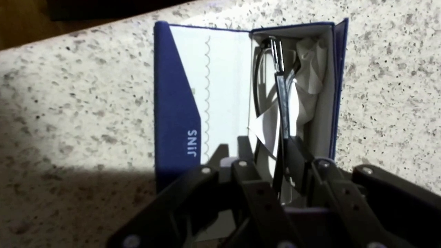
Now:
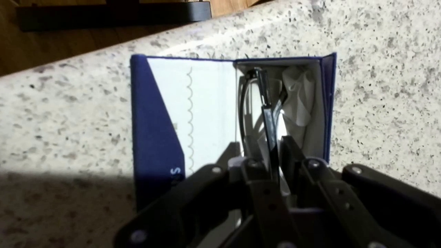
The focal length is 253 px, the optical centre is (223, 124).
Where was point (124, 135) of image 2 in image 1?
[146, 97]
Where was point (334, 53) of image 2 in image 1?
[346, 19]
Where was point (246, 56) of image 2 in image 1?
[261, 27]
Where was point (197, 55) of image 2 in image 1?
[215, 25]
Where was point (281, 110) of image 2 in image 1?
[294, 79]
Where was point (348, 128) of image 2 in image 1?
[362, 103]
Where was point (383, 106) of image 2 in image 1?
[398, 83]
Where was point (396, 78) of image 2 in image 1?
[414, 55]
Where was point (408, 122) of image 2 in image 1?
[424, 101]
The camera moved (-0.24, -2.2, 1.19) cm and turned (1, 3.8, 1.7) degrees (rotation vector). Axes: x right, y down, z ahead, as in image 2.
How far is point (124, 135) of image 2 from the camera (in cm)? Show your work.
In image 1: (146, 97)
Lens distortion: small
Without the rotation = (146, 97) rotated by (-1, -3.8, -1.7) degrees = (127, 103)
Disparity in y = 103 - 135 = -32 px
Pixels from centre = 103 - 124 = -21 px
Depth = (focal length * move down - pixels from centre * move ahead) / disparity = (253 * (-2.2) - (-21) * 1.19) / (-32) = (-556.6 - (-24.99)) / (-32) = -531.61 / (-32) = 16.6 cm
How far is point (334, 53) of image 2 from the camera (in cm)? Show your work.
In image 1: (346, 19)
Lens distortion: small
Without the rotation = (346, 19) rotated by (-1, -3.8, -1.7) degrees = (322, 24)
Disparity in y = 24 - 53 = -29 px
Pixels from centre = 24 - 124 = -100 px
Depth = (focal length * move down - pixels from centre * move ahead) / disparity = (253 * (-2.2) - (-100) * 1.19) / (-29) = (-556.6 - (-119)) / (-29) = -437.6 / (-29) = 15.1 cm
